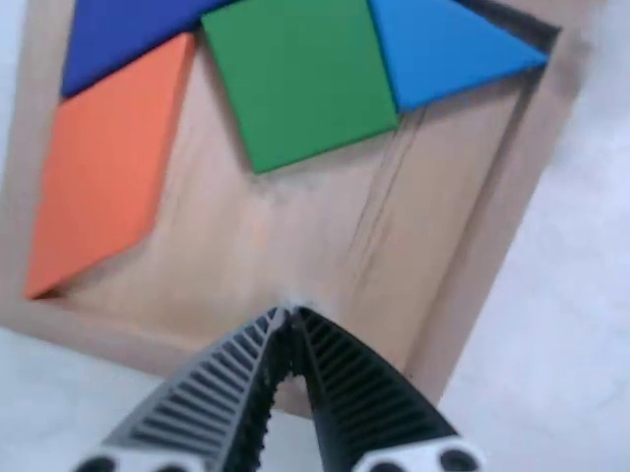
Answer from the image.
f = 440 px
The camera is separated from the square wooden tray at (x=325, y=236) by 11.6 centimetres.
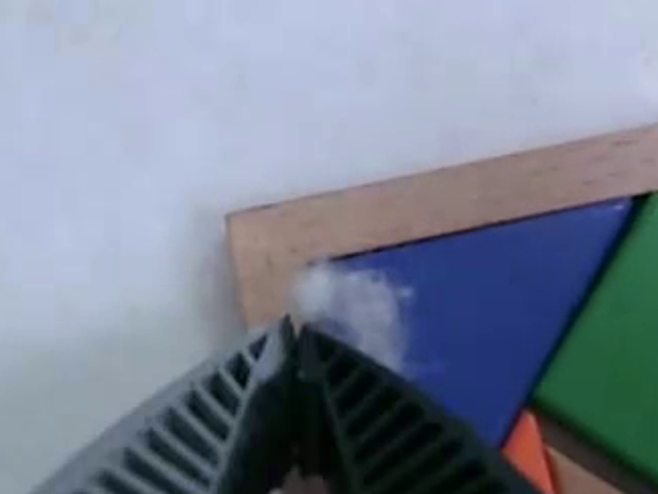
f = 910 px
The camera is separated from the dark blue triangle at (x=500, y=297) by 12.6 centimetres.
